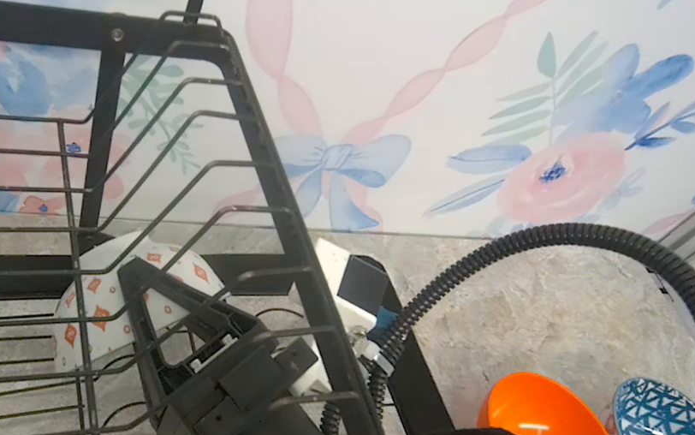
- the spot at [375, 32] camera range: 48.0 centimeters.
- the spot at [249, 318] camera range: 28.3 centimeters.
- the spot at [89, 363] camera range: 26.7 centimeters.
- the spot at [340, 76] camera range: 49.8 centimeters.
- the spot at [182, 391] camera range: 23.4 centimeters.
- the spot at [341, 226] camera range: 63.7 centimeters.
